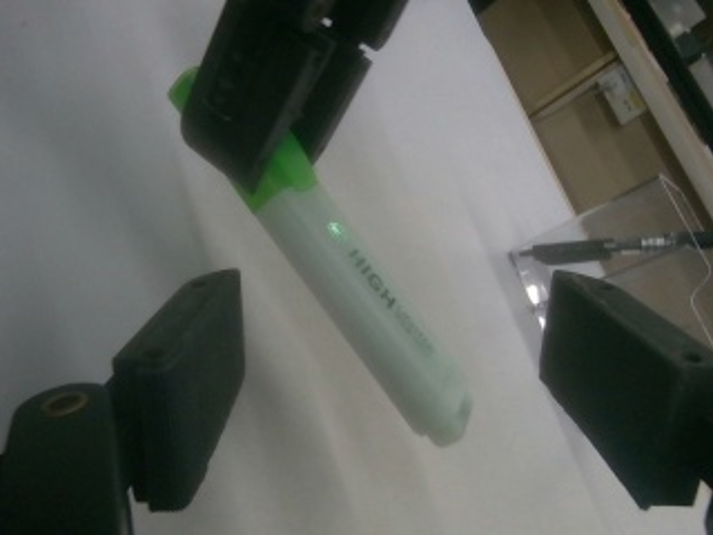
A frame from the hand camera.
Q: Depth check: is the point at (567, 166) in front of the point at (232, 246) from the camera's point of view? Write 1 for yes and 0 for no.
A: 0
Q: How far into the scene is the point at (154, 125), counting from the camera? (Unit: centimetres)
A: About 17.2cm.
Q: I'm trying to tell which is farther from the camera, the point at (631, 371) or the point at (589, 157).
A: The point at (589, 157).
